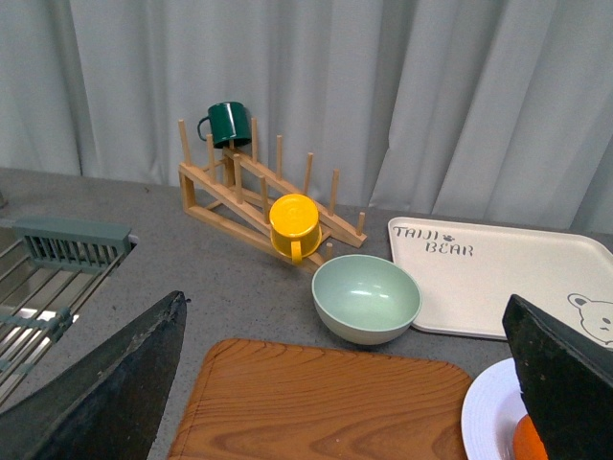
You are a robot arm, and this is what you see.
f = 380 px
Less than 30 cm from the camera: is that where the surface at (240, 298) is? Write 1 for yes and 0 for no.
0
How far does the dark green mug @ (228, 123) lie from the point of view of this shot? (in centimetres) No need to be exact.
It's 68 cm away.
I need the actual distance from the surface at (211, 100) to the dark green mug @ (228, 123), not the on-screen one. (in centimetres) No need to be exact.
approx 6 cm
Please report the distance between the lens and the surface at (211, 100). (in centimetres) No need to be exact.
It's 70 cm away.
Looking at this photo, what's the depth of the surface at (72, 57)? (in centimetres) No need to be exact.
69 cm or so.
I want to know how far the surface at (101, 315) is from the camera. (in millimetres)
Its depth is about 490 mm.
